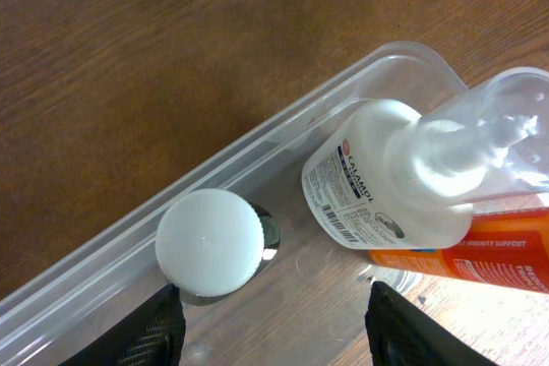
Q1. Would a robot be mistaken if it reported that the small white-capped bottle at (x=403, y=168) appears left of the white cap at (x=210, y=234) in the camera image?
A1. Yes.

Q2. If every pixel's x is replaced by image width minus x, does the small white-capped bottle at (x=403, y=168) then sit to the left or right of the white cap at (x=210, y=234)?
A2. Left.

